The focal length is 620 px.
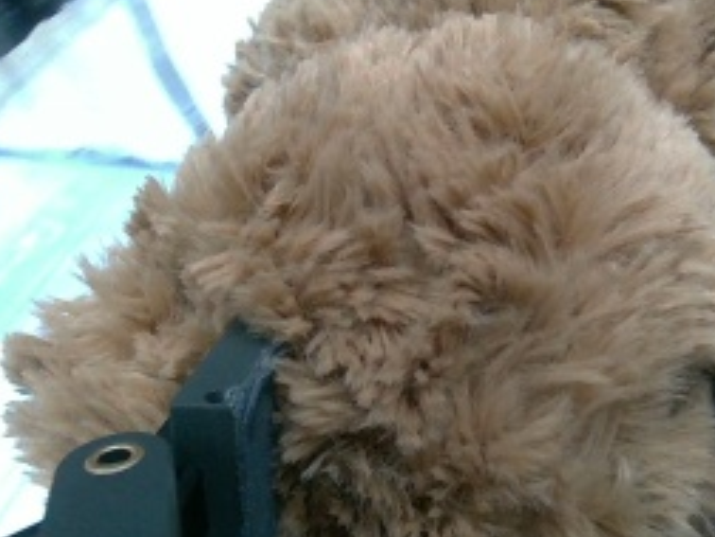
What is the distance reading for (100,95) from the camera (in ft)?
1.430

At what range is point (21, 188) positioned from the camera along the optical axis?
38.9cm

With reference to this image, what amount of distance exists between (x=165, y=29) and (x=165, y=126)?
0.432 ft

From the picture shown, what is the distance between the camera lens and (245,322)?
0.085 meters

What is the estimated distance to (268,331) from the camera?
8.2 cm

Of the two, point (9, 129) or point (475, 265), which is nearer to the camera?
point (475, 265)

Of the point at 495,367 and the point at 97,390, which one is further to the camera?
the point at 97,390

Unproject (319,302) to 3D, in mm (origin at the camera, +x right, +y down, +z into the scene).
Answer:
(-5, 4, 77)

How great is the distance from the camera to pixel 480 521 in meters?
0.068

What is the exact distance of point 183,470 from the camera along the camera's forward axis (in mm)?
71

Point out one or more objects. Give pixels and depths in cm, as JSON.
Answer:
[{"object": "thick fur", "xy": [480, 311], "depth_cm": 7.1}]

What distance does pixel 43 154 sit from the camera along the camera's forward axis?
0.407m

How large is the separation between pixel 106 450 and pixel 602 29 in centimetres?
10.4

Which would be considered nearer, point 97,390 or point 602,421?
point 602,421

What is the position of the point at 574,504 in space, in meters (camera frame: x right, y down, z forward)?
(0.025, 0.027, 0.067)

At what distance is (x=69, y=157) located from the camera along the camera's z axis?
401 mm

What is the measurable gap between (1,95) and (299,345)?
46.6cm

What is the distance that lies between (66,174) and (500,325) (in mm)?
376
